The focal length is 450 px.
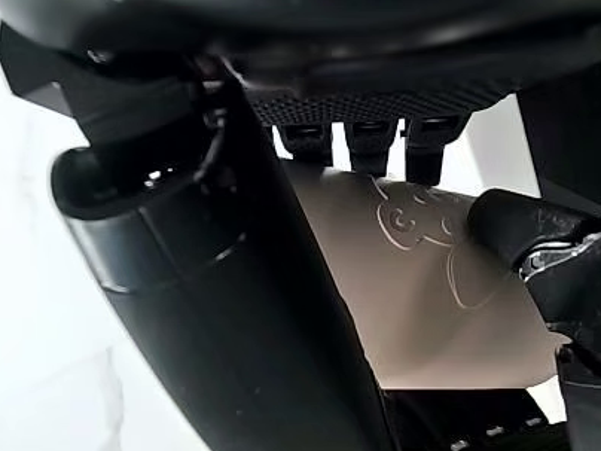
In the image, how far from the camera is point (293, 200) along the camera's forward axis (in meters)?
0.07

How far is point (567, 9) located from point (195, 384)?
0.07 m

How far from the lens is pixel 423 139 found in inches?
4.95

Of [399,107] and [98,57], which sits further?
[399,107]

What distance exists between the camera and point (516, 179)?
1.014ft

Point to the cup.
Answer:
[429,279]

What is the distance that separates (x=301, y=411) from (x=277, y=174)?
0.04 m

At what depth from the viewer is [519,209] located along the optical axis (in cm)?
13.0

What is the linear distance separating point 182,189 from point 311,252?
24 mm

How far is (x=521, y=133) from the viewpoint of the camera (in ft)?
0.98

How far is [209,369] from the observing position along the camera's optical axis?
2.57 inches

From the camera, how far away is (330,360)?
7.1 cm

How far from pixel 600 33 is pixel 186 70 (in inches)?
1.95

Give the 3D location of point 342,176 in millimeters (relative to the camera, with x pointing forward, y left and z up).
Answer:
(138, -13, 15)

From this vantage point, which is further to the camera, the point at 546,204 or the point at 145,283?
the point at 546,204

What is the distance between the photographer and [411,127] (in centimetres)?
12.3

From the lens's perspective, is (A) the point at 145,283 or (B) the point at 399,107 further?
(B) the point at 399,107

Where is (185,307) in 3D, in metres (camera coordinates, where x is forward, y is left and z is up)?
(0.062, 0.016, -0.011)
